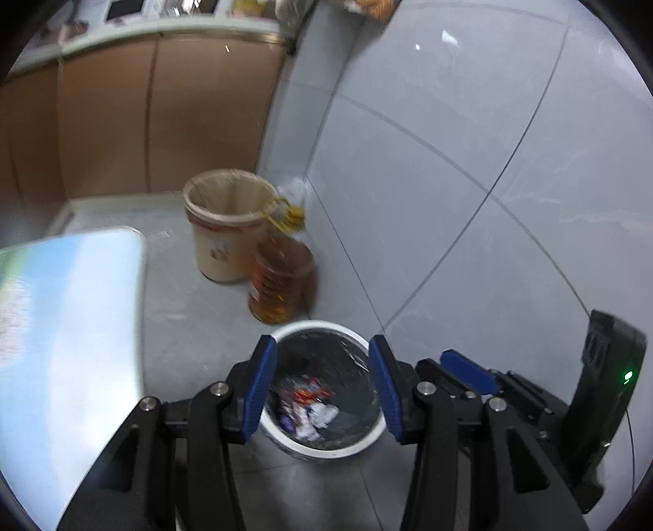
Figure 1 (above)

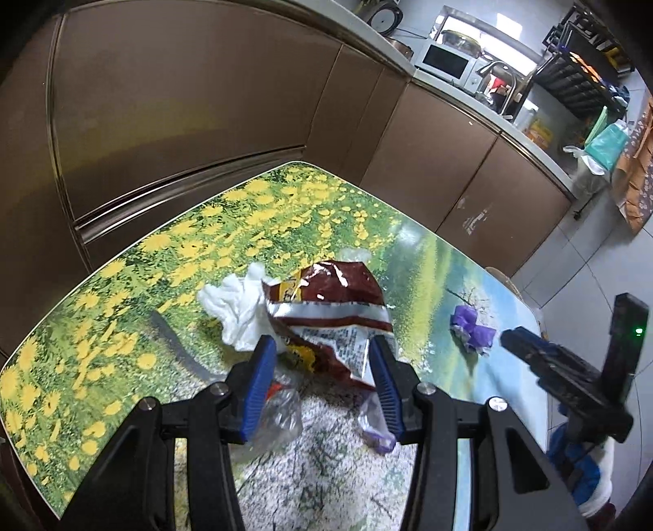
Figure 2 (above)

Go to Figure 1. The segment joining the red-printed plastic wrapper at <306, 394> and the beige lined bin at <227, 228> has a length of 428 mm.
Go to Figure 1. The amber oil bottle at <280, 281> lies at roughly 602 mm from the camera.
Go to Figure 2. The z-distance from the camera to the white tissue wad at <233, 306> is 159 mm.
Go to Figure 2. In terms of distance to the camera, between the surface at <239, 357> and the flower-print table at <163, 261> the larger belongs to the flower-print table at <163, 261>.
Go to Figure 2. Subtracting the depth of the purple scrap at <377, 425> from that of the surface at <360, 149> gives 780 mm.
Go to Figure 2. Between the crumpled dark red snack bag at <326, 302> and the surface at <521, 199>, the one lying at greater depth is the surface at <521, 199>.
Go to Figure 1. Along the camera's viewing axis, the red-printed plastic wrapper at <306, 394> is 491 mm out.
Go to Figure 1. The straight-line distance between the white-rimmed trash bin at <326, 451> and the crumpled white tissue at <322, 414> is 170 mm.
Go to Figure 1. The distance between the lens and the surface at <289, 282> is 611 mm.
